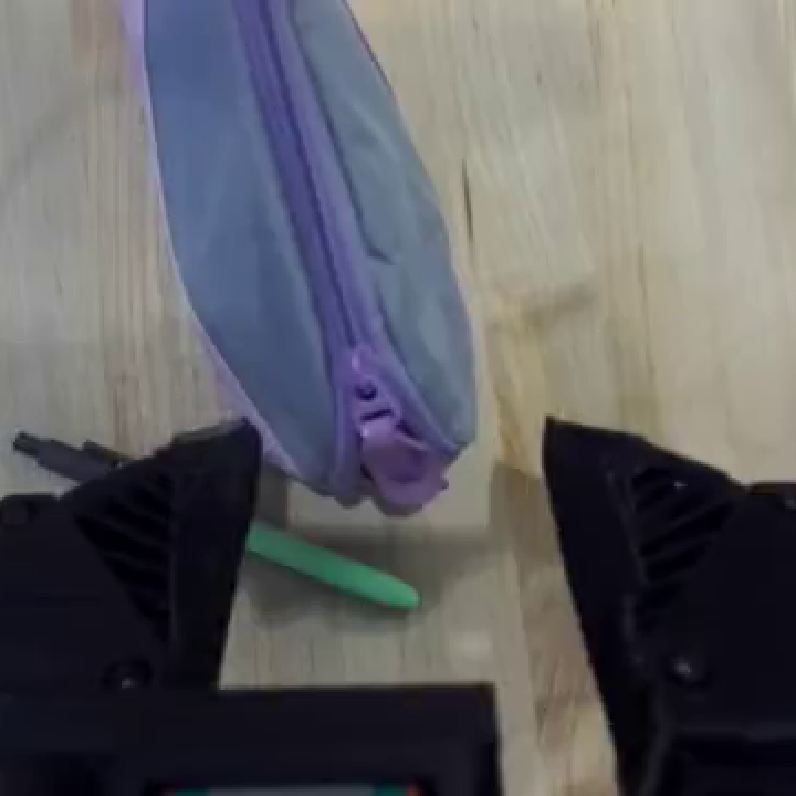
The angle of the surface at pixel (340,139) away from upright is 47°.
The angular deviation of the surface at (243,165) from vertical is 32°.
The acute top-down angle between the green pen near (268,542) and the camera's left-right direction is 22°.
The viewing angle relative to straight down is 9°.
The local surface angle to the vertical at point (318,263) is 79°.
